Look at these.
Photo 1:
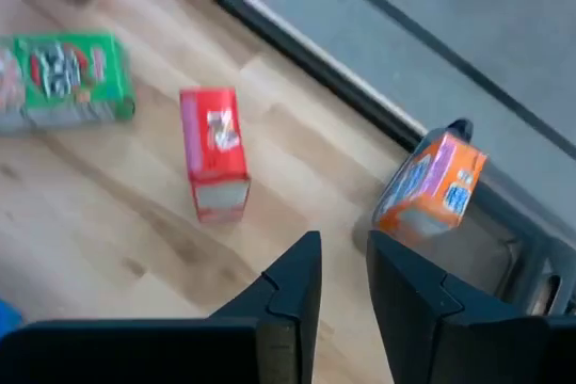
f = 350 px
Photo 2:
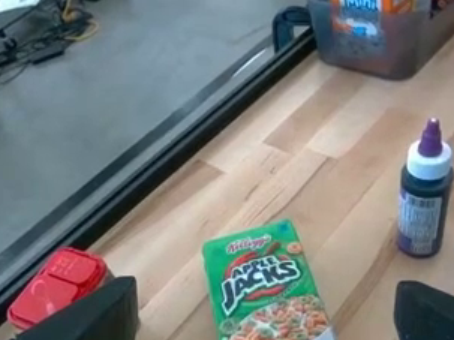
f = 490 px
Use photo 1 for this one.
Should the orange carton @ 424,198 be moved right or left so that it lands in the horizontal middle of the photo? Left.
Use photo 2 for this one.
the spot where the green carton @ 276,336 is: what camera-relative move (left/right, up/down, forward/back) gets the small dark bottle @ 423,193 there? Left by 0.102 meters / down by 0.092 meters / back by 0.018 meters.
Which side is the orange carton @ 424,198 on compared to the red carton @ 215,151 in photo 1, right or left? Right.
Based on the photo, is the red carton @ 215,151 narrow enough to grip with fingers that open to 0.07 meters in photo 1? Yes.
